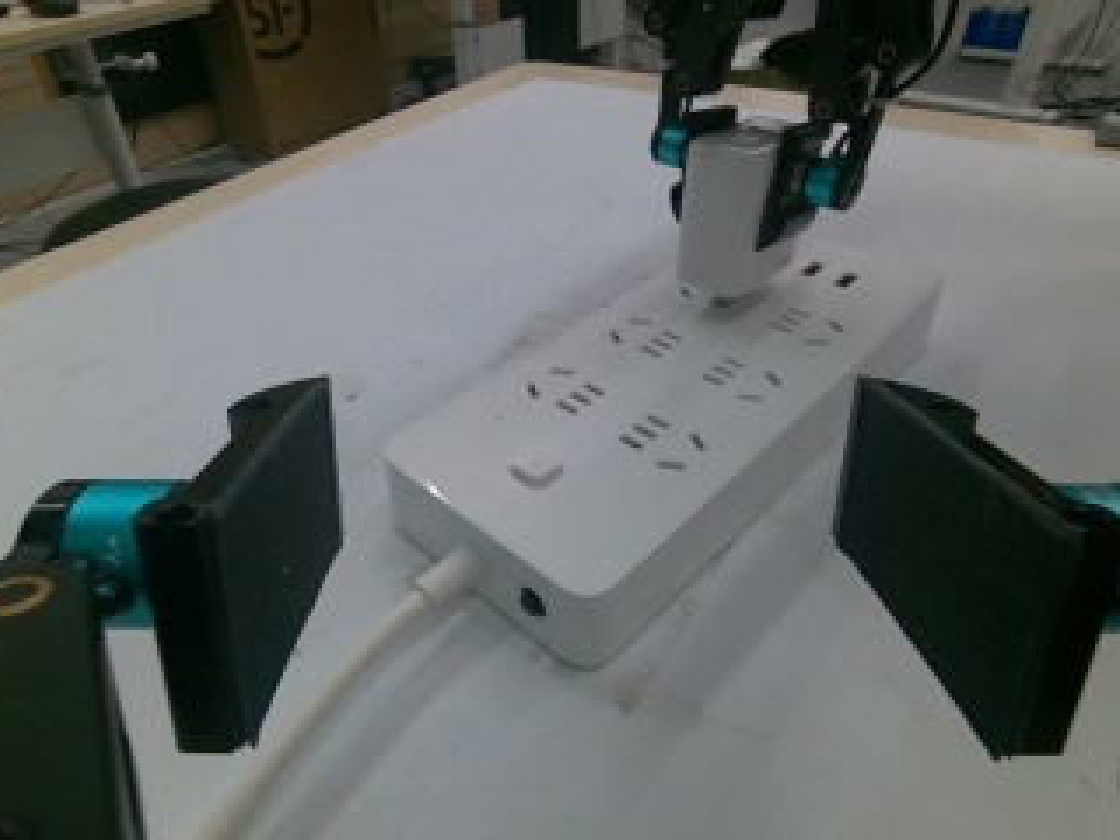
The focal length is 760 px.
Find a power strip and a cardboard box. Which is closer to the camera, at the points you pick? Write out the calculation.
Power strip: at (596, 467), depth ≈ 21.6 cm
Cardboard box: at (292, 50), depth ≈ 238.4 cm
Comparison: 21.6 < 238.4
Closer: power strip
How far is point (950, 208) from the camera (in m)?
0.411
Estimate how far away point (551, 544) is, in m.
0.194
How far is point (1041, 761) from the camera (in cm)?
17.4
